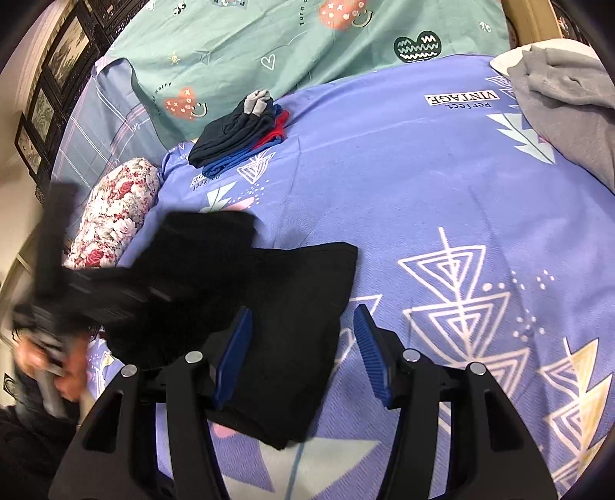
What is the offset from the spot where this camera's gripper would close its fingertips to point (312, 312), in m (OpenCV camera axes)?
(0.005, 0.014, 0.062)

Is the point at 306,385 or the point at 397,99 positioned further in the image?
the point at 397,99

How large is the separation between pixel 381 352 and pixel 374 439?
0.083 meters

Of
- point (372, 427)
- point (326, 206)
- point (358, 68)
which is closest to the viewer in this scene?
point (372, 427)

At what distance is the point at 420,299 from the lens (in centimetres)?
17.0

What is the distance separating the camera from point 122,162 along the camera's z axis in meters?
0.768

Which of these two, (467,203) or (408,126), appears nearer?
(467,203)

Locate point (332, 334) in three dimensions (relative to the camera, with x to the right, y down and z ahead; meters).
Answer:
(0.022, 0.065, 0.175)

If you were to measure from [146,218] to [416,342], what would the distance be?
786mm

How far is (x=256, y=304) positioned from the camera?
0.213 m

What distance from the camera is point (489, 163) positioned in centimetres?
21.8

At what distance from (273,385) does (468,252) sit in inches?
7.64

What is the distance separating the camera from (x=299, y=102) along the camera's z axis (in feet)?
1.757

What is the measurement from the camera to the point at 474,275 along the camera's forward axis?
0.517ft

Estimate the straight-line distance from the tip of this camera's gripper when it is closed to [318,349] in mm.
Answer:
54

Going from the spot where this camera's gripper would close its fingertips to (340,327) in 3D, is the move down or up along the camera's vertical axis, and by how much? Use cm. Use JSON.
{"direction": "down", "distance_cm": 2.5}

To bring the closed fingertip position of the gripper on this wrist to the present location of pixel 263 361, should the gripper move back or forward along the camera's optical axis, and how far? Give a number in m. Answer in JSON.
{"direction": "forward", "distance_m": 0.037}

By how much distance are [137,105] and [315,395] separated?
0.928 metres

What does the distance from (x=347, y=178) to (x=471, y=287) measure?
8.68 inches

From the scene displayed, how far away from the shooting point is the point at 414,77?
0.381m

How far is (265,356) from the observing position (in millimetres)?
170

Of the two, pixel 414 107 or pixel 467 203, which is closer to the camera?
pixel 467 203

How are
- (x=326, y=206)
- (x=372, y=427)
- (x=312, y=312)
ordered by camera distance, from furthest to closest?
(x=326, y=206)
(x=312, y=312)
(x=372, y=427)

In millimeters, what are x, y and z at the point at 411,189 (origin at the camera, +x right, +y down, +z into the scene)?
(126, -72, 252)

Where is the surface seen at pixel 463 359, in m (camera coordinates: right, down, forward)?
(0.107, 0.073, 0.120)

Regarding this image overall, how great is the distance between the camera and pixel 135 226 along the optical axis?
0.649 meters

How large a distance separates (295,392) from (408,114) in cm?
44.7
